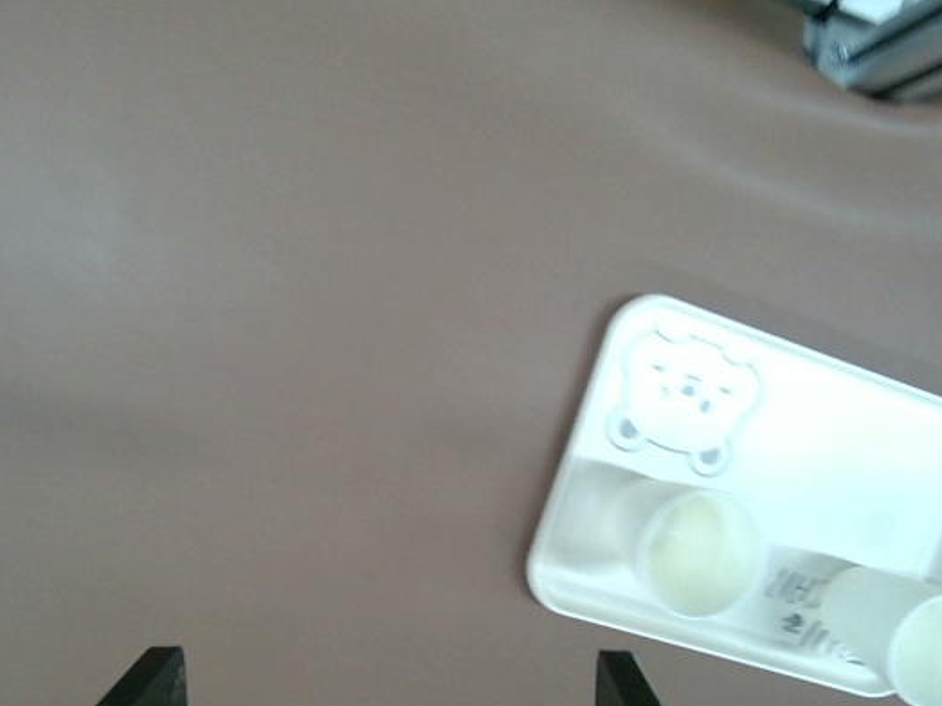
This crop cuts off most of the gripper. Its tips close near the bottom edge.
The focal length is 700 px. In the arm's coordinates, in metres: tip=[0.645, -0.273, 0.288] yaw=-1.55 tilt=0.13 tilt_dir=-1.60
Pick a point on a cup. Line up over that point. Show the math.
Cup: at (930, 640)
Spot straight below the gripper: (361, 479)
Gap right in the picture ≈ 0.344 m
Gap up in the picture ≈ -0.102 m
Picture right, in the arm's axes = (cos(yaw), sin(yaw)) = (cos(-1.55), sin(-1.55)) = (0.021, -1.000)
Picture up, in the arm's axes = (-sin(yaw), cos(yaw)) = (1.000, 0.021)
Move = gap right × picture right + gap up × picture up = 0.344 × (0.021, -1.000) + (-0.102) × (1.000, 0.021) = (-0.095, -0.346) m
Goal = tip + move = (0.645, -0.273) + (-0.095, -0.346) = (0.550, -0.619) m
Distance to move = √((-0.095)² + (-0.346)²) = 0.359 m
Lined up before the move (within 0.02 m)? 0.359 ≥ 0.02, so no
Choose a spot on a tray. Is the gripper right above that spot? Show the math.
Tray: at (854, 465)
Spot straight below the gripper: (361, 479)
Gap right in the picture ≈ 0.345 m
Gap up in the picture ≈ -0.004 m
Picture right, in the arm's axes = (cos(yaw), sin(yaw)) = (cos(-1.55), sin(-1.55)) = (0.021, -1.000)
Picture up, in the arm's axes = (-sin(yaw), cos(yaw)) = (1.000, 0.021)
Move = gap right × picture right + gap up × picture up = 0.345 × (0.021, -1.000) + (-0.004) × (1.000, 0.021) = (0.003, -0.345) m
Goal = tip + move = (0.645, -0.273) + (0.003, -0.345) = (0.648, -0.618) m
Distance to move = √(0.003² + (-0.345)²) = 0.345 m
Lined up (within 0.02 m)? 0.345 ≥ 0.02, so no
